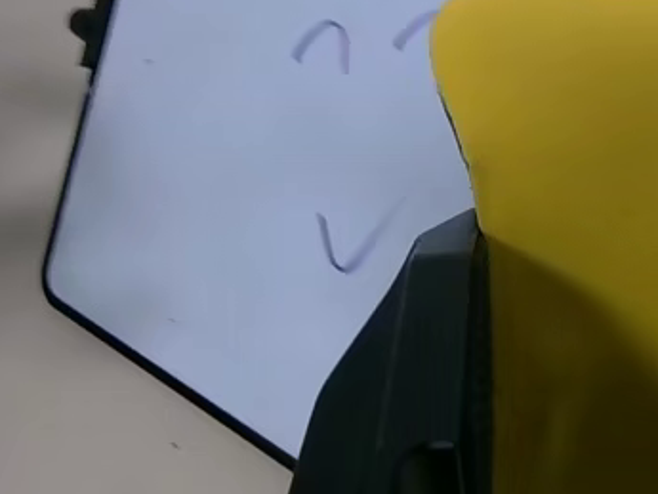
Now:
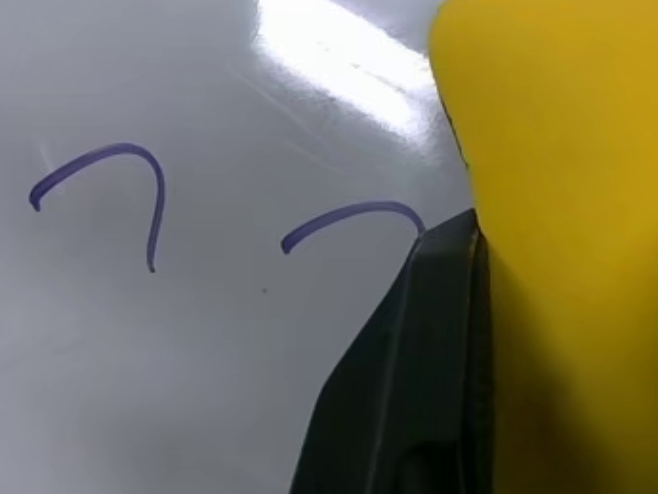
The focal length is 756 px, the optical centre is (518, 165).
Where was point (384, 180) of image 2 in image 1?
out of view
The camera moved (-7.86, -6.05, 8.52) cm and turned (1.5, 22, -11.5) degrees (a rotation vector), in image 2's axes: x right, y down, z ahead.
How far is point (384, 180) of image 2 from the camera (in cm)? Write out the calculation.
Same point in image 1: out of view, so can't triangulate
Depth by eye ≈ 12.2 cm
